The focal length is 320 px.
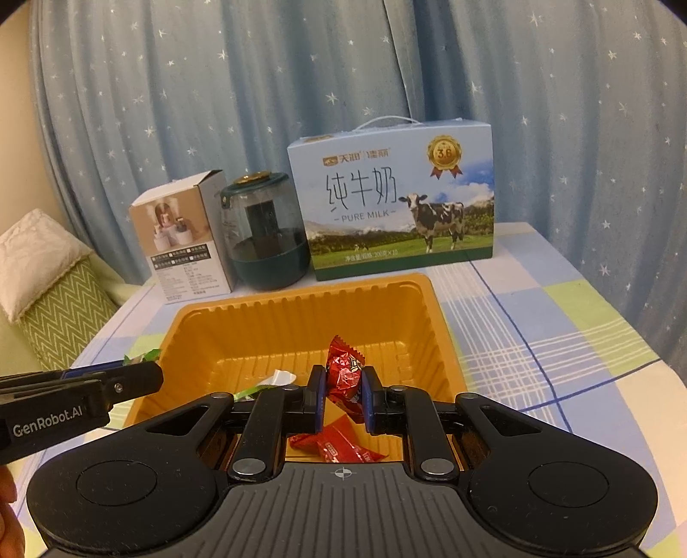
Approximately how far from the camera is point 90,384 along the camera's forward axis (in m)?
0.094

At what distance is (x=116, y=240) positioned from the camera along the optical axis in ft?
3.544

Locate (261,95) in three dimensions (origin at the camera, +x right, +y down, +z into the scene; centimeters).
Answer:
(-18.0, -45.0, 60.0)

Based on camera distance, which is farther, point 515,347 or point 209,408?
point 515,347

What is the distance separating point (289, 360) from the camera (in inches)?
13.28

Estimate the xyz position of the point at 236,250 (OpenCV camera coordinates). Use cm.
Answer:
(-15.1, -6.6, 44.3)

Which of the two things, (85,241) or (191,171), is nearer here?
(191,171)

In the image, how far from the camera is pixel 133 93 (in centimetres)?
66.4

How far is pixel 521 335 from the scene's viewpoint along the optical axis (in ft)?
1.029

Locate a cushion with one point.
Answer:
(51, 300)

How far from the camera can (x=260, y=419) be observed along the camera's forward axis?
7.6 centimetres

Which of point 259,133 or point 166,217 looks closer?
point 166,217

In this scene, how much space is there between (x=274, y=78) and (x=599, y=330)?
2.436 ft

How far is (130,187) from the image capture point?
0.919 m

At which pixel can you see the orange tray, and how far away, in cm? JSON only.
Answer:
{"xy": [437, 326], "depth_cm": 25.2}

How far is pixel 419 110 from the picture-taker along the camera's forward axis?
0.497 metres

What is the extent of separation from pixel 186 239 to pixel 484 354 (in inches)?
17.12

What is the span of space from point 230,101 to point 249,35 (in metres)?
0.173

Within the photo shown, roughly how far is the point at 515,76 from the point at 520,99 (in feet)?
0.155
